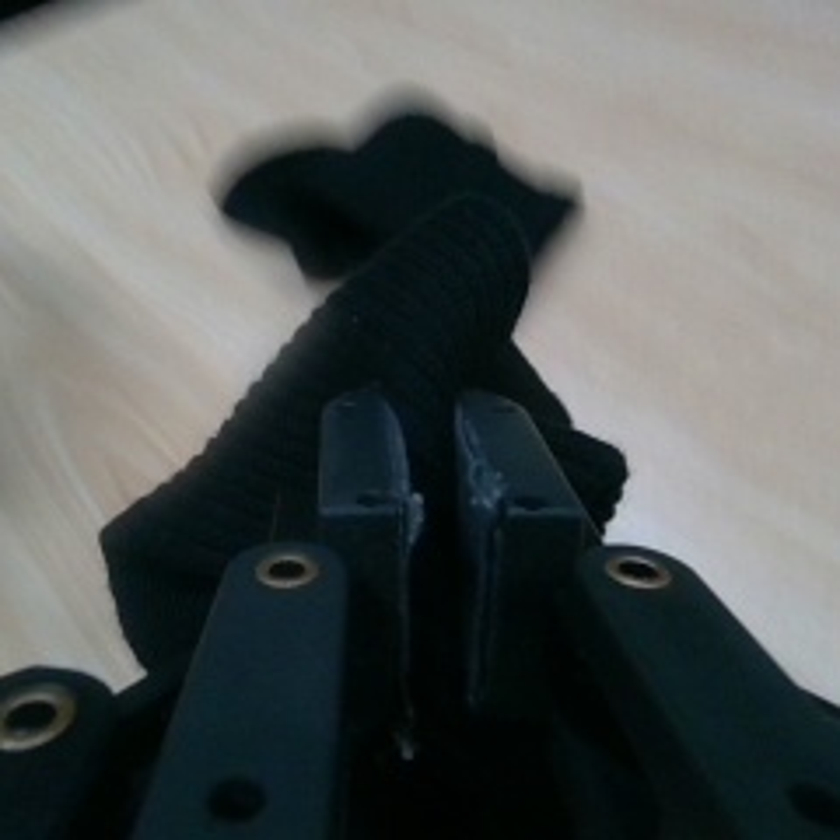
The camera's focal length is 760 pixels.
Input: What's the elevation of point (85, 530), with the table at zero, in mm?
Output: Measured up from the table, point (85, 530) is at 0 mm.
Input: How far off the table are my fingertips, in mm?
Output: To bring its tips level with the table, the hand must descend 100 mm.
